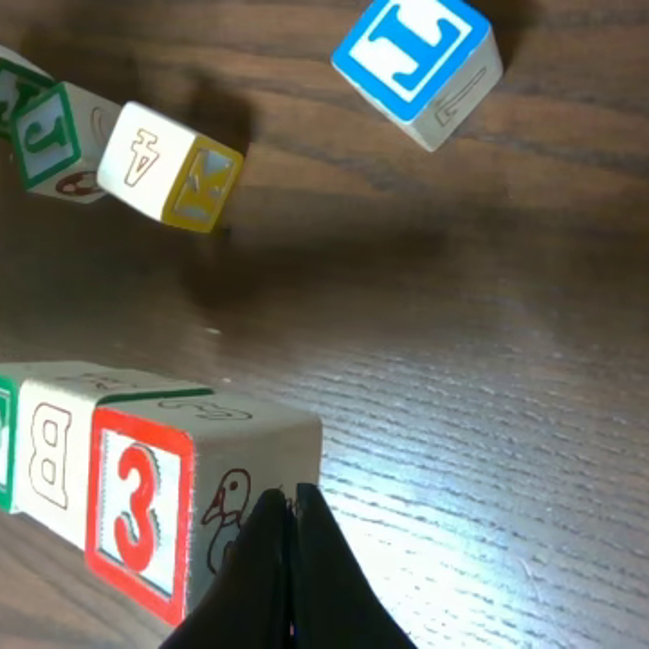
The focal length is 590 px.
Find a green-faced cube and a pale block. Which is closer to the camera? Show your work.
Green-faced cube: at (60, 128), depth: about 19.8 cm
Pale block: at (417, 54), depth: about 14.3 cm
Compare the depths: 14.3 < 19.8
Closer: pale block
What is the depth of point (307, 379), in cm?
19.1
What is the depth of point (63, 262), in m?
0.24
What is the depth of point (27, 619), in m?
0.25
